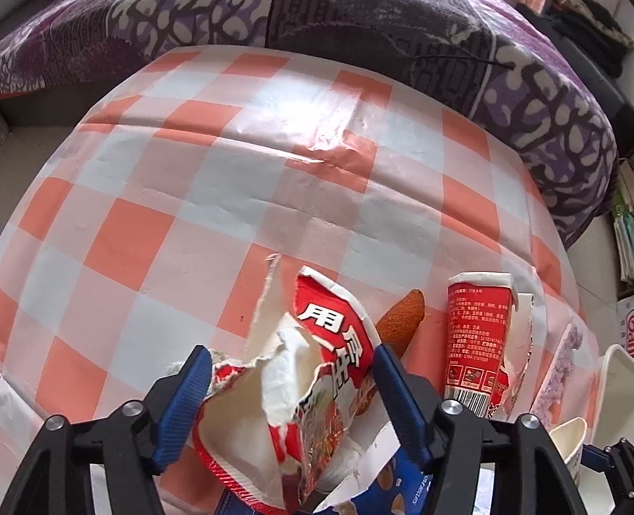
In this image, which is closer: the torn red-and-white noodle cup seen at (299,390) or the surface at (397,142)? the torn red-and-white noodle cup seen at (299,390)
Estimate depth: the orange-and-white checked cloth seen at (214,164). around 18.9 cm
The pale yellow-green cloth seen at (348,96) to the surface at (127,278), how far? not visible
